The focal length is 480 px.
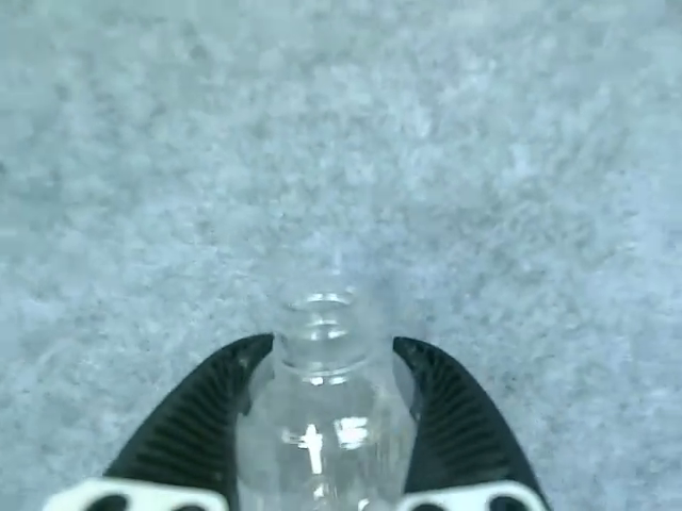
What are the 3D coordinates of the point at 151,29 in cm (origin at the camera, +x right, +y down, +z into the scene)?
(-4.3, -4.9, 10.4)

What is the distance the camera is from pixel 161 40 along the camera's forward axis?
10.4 cm

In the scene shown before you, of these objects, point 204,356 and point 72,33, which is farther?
point 204,356

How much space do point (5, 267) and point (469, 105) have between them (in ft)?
0.41

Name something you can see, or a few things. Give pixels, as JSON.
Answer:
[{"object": "clear bottle", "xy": [320, 406]}]

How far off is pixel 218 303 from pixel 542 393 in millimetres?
94

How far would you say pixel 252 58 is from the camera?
0.345 feet

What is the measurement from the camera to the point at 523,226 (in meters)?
0.12

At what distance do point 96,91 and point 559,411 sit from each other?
0.480ft

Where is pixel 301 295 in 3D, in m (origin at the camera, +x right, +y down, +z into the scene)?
(-0.014, 0.010, 0.125)

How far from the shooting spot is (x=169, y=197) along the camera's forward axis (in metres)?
0.12

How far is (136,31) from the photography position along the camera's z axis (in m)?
0.10

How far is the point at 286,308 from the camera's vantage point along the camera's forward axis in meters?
0.13

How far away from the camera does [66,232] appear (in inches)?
4.78

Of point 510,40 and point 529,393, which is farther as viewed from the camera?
point 529,393

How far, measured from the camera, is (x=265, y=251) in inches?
4.80
